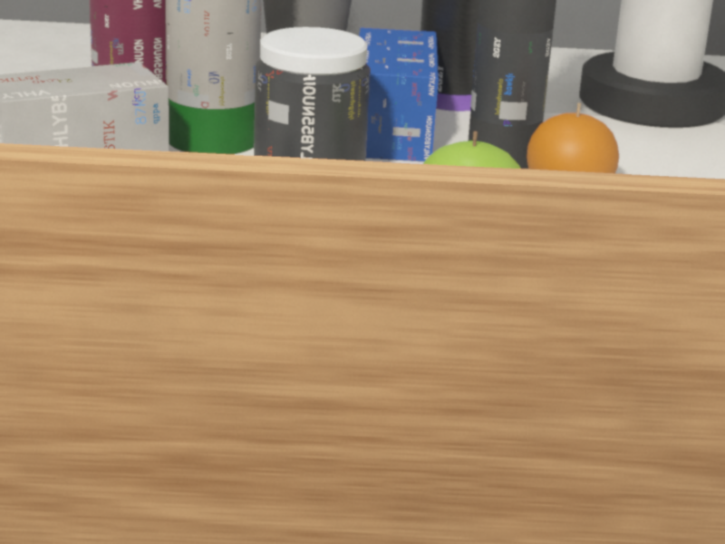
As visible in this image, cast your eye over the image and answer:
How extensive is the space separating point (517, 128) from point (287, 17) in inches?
9.94

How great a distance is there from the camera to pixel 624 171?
3.788 ft

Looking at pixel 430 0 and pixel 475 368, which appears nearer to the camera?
pixel 475 368

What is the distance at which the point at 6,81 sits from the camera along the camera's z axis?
1.049 metres

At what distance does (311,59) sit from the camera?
99.5cm

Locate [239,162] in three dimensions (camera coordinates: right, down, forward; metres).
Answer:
(-0.053, -0.047, 0.603)

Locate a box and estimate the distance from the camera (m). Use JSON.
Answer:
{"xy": [401, 93], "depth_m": 1.127}

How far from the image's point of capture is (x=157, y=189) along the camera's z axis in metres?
0.598

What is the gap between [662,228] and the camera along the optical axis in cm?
60.4

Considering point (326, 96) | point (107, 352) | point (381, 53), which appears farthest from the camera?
point (381, 53)

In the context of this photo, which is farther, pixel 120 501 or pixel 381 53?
pixel 381 53

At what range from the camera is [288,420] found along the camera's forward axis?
64.5 centimetres

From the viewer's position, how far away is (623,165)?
3.833 feet

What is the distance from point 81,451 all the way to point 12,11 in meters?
1.078

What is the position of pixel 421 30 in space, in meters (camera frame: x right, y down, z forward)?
(0.054, -0.219, 1.272)

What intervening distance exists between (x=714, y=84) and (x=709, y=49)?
0.384 m

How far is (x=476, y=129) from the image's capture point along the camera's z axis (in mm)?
1138

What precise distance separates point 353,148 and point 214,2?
0.550 feet
